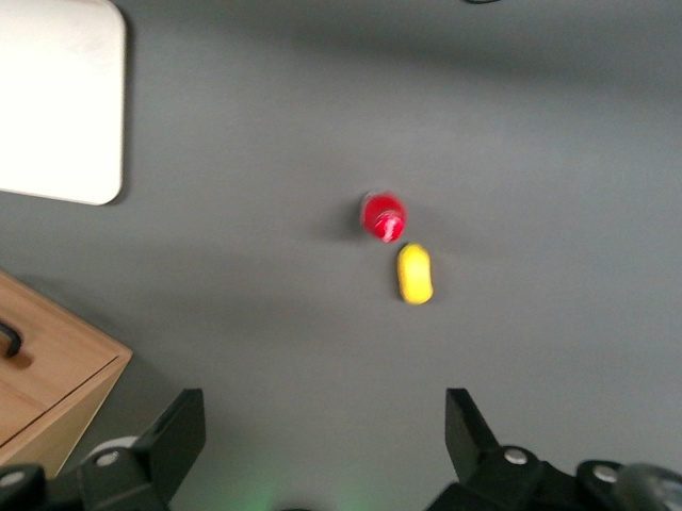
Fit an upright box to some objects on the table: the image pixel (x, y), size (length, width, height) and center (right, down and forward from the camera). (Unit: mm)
- red bottle: [383, 214]; [47, 41, 174]; [47, -54, 493] mm
- yellow block: [413, 262]; [81, 45, 45]; [102, 22, 576] mm

